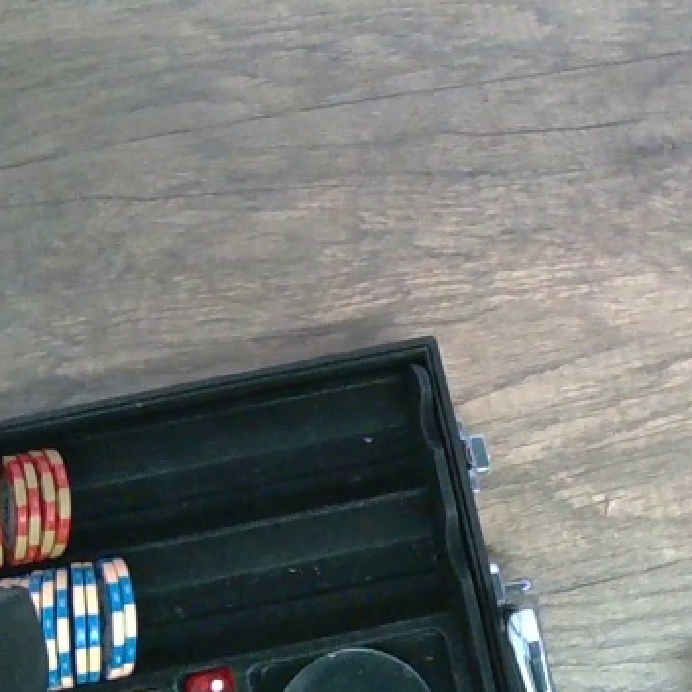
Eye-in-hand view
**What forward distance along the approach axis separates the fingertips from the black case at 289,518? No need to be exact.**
15 centimetres in the pointing direction.

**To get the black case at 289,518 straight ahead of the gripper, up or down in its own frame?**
Shift down.

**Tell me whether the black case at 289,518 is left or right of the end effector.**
That's left.

